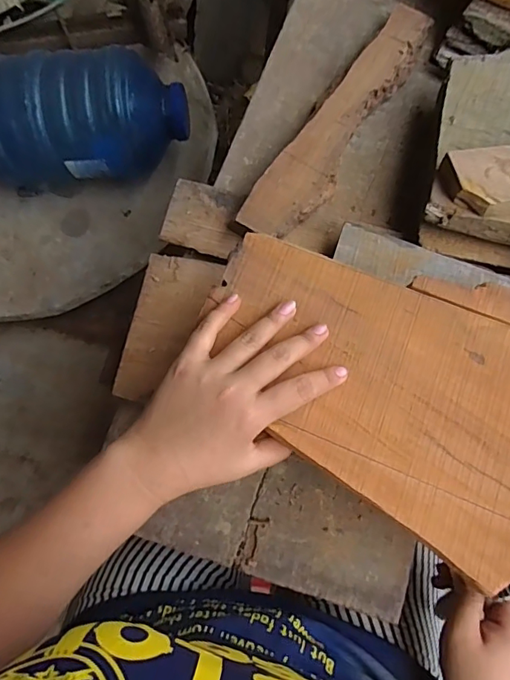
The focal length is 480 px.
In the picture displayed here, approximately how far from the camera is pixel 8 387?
117.7 cm

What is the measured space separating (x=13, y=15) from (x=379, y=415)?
1.243 meters

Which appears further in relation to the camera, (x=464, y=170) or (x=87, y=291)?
(x=87, y=291)

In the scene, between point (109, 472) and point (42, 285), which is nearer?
point (109, 472)

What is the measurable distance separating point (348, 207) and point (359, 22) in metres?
0.261

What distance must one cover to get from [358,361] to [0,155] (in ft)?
3.220

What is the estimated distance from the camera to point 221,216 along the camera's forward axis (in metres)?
0.492

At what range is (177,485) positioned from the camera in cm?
32.6

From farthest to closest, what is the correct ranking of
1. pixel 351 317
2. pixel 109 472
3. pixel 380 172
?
1. pixel 380 172
2. pixel 351 317
3. pixel 109 472

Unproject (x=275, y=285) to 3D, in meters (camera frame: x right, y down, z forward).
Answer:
(0.016, -0.042, 0.376)

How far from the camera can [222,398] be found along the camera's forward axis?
12.58 inches

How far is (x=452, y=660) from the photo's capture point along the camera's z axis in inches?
14.99

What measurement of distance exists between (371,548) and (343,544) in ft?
0.082

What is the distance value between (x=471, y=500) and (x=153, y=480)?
0.715ft

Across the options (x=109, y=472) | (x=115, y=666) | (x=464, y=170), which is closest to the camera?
(x=115, y=666)

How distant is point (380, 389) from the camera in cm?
35.5

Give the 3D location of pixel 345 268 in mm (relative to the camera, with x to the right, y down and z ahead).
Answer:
(72, -57, 383)

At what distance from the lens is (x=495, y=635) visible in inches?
14.69

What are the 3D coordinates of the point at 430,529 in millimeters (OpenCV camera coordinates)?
(119, 128, 328)

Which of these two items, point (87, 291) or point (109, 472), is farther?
point (87, 291)

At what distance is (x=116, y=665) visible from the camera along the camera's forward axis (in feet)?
0.721

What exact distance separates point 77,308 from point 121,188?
0.318 m

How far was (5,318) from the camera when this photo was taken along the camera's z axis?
1132mm
